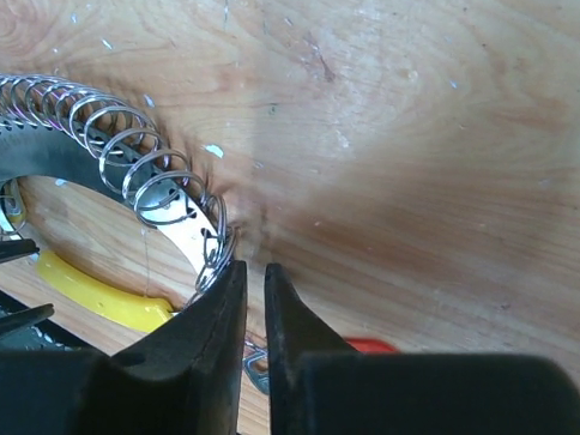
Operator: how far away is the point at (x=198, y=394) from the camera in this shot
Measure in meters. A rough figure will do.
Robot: 0.05
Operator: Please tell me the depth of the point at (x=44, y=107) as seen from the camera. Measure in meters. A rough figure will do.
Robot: 0.16
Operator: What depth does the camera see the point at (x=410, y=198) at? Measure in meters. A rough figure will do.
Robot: 0.12
